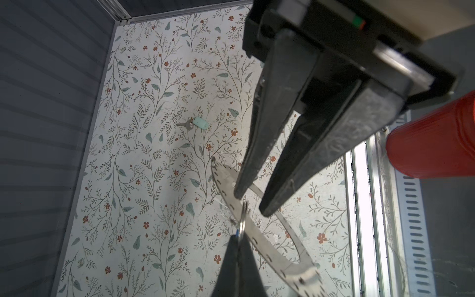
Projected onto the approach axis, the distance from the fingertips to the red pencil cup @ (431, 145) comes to 166 millimeters.
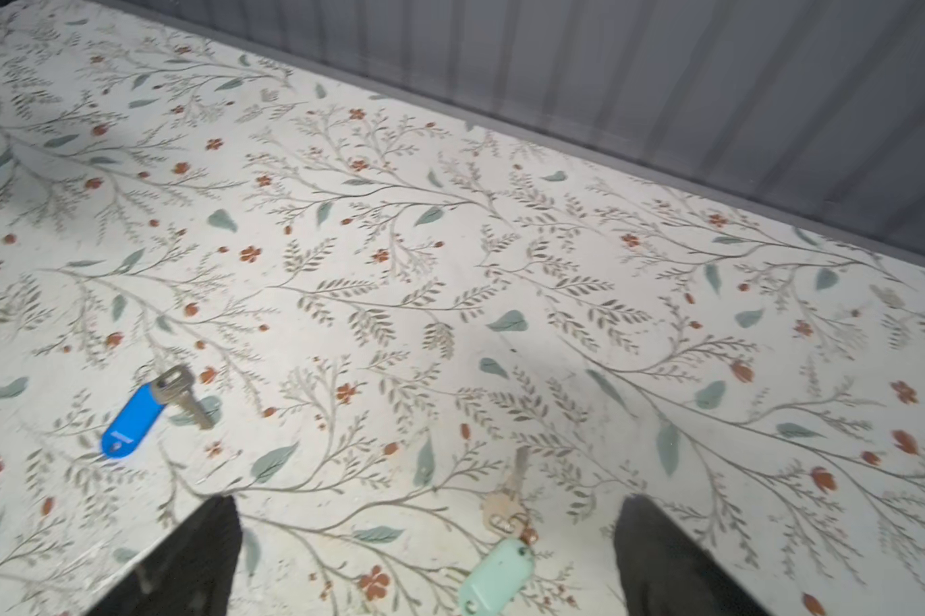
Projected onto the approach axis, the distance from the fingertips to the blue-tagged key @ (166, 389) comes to 178 millimeters.
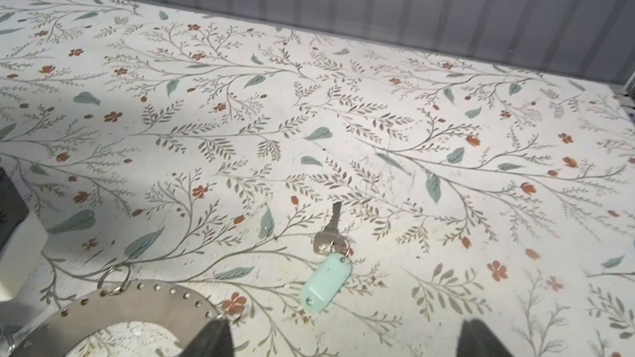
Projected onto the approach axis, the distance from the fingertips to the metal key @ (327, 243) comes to 174 millimeters.
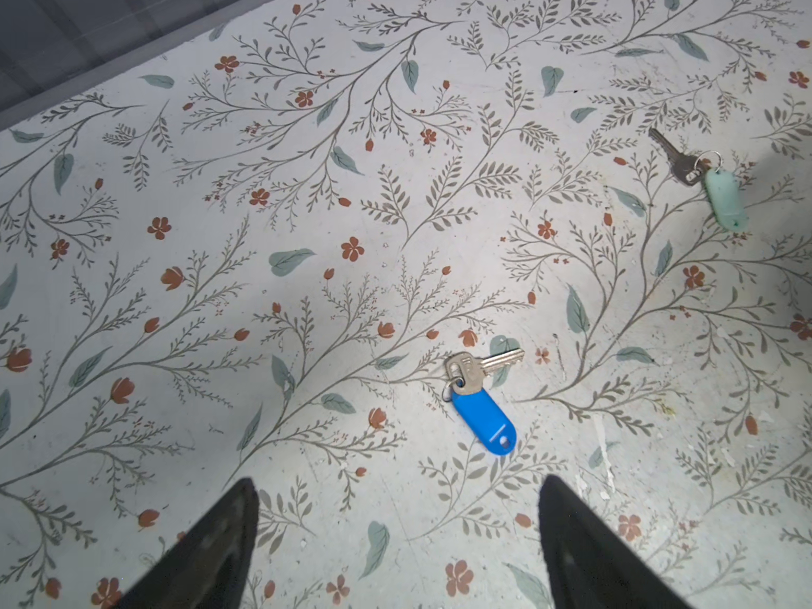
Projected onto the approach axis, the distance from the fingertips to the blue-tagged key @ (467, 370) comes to 123 millimeters.
